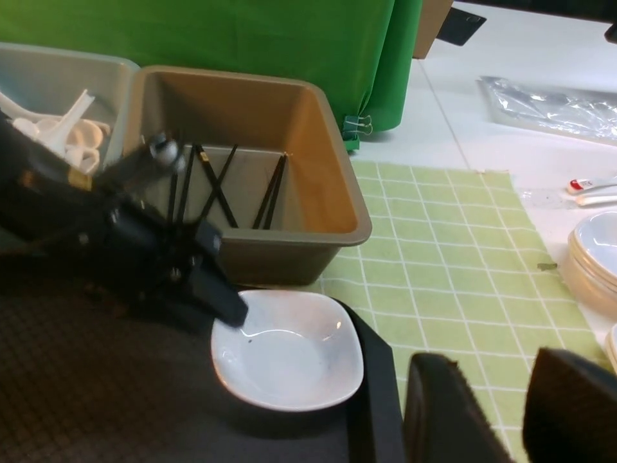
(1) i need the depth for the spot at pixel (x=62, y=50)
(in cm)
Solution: 68.2 centimetres
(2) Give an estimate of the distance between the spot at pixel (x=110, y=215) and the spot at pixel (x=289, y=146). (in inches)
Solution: 16.9 inches
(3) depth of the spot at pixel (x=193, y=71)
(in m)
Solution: 0.698 metres
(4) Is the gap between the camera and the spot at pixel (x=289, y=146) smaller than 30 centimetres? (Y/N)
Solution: N
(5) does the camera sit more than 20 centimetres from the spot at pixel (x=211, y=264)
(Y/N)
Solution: Y
